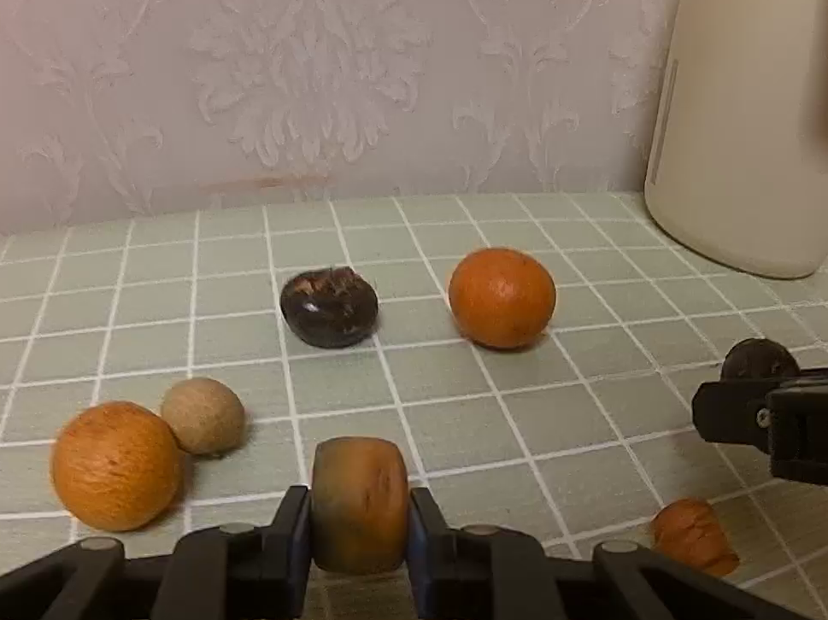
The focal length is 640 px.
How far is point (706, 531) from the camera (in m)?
0.161
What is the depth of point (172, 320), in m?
0.271
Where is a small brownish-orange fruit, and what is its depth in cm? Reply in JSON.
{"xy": [358, 516], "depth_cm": 13.5}
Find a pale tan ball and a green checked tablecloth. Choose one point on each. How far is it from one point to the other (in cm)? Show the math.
Pale tan ball: pixel (204, 428), depth: about 19.4 cm
Green checked tablecloth: pixel (549, 456), depth: about 21.2 cm
Difference in the image plane: about 11.5 cm
Depth difference = 21.2 - 19.4 = 1.8 cm
Straight-line distance = sqrt(difference in the image plane^2 + depth difference^2) = sqrt(11.5^2 + 1.8^2) = 11.6 cm
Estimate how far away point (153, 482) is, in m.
0.172
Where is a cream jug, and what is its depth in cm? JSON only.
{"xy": [771, 55], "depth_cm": 25.2}
